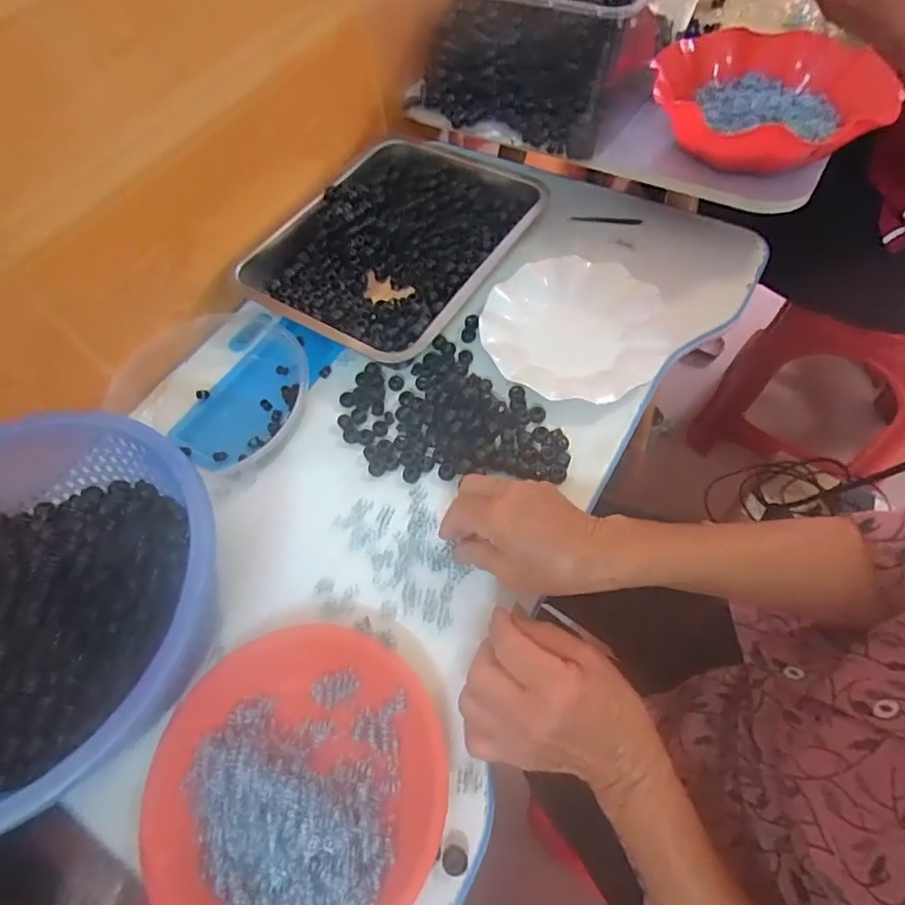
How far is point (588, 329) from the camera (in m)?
0.536
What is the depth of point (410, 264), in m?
0.583
